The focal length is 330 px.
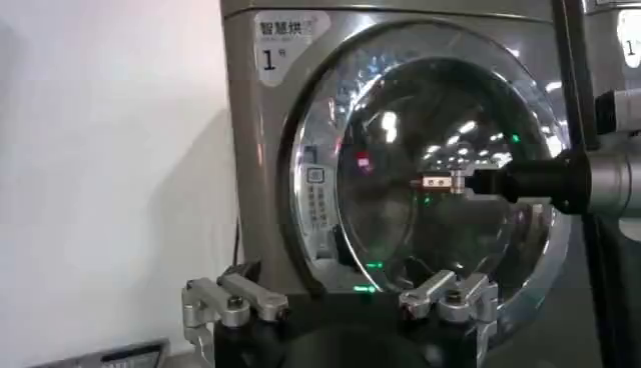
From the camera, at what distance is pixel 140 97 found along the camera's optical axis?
122.5 centimetres

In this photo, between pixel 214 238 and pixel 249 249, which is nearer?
pixel 249 249

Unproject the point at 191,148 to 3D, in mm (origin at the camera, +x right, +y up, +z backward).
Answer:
(-495, 152, -1261)

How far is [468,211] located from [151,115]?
1142 millimetres

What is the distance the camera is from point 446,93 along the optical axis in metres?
0.615

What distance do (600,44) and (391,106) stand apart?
484 mm

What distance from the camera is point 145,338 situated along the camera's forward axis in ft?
3.811

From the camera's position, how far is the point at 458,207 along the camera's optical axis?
1.992ft

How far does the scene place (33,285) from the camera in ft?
3.538

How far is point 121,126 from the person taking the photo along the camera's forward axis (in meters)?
1.198

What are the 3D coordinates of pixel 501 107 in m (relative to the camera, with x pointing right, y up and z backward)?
(0.340, 0.153, -0.621)

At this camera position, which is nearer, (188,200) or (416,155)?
(416,155)

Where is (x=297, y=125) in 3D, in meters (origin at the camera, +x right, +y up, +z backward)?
(-0.037, 0.098, -0.517)

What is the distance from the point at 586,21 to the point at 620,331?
24.10 inches

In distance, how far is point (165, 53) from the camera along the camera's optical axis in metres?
1.263

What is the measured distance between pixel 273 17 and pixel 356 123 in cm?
21.3

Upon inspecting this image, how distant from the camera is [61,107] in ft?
3.766

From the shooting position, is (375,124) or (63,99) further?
(63,99)

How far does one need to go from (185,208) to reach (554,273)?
44.68 inches

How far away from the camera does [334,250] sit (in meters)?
0.510

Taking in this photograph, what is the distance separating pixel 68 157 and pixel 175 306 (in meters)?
0.644
